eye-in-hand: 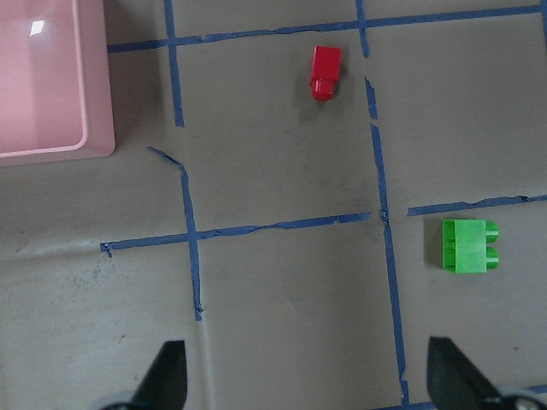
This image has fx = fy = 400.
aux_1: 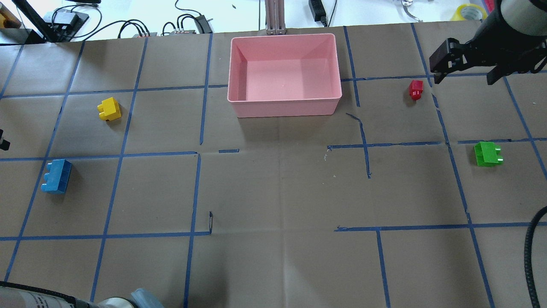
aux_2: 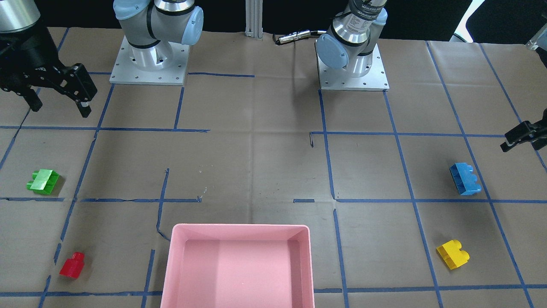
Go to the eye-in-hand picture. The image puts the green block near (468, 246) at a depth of four hundred fifty-nine millimetres.
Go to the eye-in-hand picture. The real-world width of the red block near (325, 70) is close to thirty-three millimetres.
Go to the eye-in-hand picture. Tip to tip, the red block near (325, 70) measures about sixty millimetres.
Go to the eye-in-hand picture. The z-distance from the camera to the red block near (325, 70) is four hundred fifty-seven millimetres.
